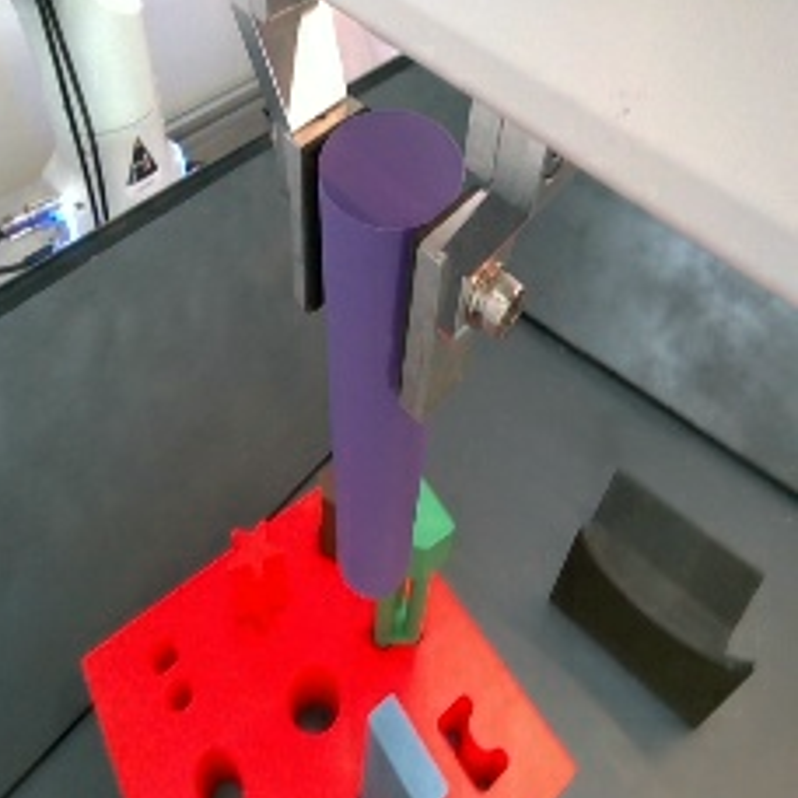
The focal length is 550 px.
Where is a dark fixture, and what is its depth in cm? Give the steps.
Position in the image: (663, 593)
Endpoints: (620, 659), (708, 538)
Size in the image = √((708 − 620)² + (659 − 538)²) = 150 px
Real size ≈ 11.0 cm
Distance from the camera = focal length × real size / size in the image = 550 × 11.0 / 150 = 40.3 cm
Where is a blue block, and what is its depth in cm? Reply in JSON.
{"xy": [404, 771], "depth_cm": 23.7}
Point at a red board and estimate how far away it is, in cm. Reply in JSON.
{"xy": [194, 677], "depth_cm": 36.2}
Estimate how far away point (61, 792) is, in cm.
37.1
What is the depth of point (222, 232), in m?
0.464
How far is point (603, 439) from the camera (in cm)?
53.8
